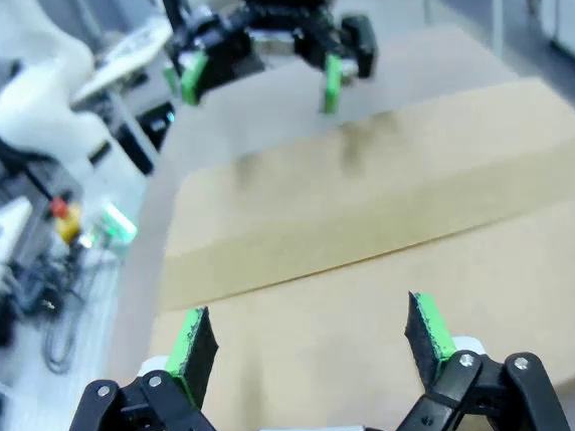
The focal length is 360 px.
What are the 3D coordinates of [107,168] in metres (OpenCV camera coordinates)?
(-0.326, -0.087, 0.603)

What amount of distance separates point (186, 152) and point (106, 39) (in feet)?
12.814

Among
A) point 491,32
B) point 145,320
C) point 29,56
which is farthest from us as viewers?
point 491,32

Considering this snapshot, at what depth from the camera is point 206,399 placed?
0.593ft

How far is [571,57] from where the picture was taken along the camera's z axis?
1748 mm

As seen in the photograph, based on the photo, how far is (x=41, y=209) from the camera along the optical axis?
2442 millimetres

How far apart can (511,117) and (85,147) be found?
2.008 feet

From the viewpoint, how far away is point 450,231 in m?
0.194

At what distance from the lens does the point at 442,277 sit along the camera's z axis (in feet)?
0.581

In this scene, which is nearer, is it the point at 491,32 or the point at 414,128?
the point at 414,128

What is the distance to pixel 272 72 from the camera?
68.7 cm

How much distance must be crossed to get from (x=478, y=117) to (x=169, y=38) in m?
1.644

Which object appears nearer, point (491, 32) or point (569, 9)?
point (569, 9)

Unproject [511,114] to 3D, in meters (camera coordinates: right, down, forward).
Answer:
(0.175, -0.081, 0.242)

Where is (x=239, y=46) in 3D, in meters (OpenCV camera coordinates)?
(-0.037, -0.131, 0.261)

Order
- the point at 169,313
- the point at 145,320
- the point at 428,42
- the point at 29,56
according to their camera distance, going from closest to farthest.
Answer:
the point at 169,313 < the point at 145,320 < the point at 29,56 < the point at 428,42

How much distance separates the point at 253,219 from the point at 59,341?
58.3 cm

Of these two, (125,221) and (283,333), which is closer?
(283,333)

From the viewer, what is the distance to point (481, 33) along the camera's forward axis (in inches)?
90.96

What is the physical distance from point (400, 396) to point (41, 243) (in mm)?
2651

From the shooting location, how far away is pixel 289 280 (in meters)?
0.213

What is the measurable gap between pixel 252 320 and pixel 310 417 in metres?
0.067

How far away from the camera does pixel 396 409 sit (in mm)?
143
